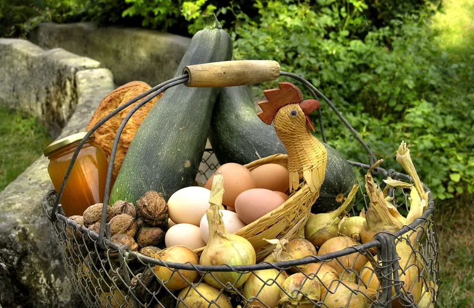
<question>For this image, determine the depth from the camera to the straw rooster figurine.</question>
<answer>0.86 m.</answer>
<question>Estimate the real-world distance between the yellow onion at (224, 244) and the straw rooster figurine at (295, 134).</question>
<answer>0.18 m.</answer>
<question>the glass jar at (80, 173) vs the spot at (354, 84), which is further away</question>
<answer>The spot at (354, 84).</answer>
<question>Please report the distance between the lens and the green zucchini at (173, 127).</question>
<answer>1.03 m.</answer>
